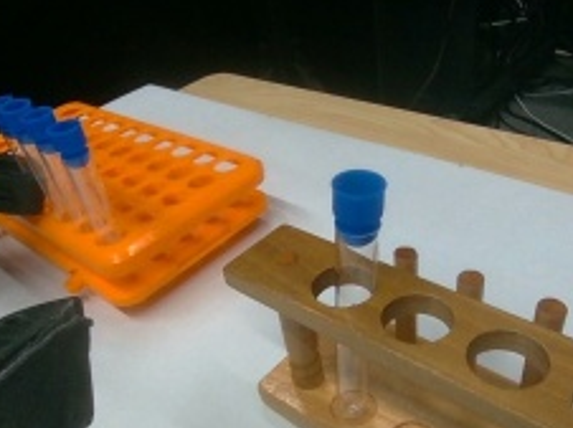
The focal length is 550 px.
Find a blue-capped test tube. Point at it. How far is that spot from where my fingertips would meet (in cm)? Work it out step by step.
Where the fingertips would meet: at (344, 320), depth ≈ 11.2 cm
Blue-capped test tube: at (64, 130), depth ≈ 26.4 cm
Ahead = object depth - fingertip depth = 26.4 - 11.2 = 15.2 cm
Right of the fingertips ≈ -12.2 cm
Down from the fingertips ≈ -8.2 cm
Distance = √(ahead² + right² + down²) = √(15.2² + (-12.2)² + (-8.2)²) = 21.1 cm
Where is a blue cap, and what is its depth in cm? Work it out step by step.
Location: (358, 186)
Opposite edges: (358, 170), (358, 244)
Size in pixels = 244 - 170 = 74 px
Real size ≈ 2.2 cm
Distance = focal length · real size / size in pixels = 550 · 2.2 / 74 = 16.4 cm
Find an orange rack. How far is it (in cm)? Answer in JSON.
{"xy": [188, 198], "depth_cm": 32.8}
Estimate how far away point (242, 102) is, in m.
0.602
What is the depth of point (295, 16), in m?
1.575
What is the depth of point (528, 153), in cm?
43.9
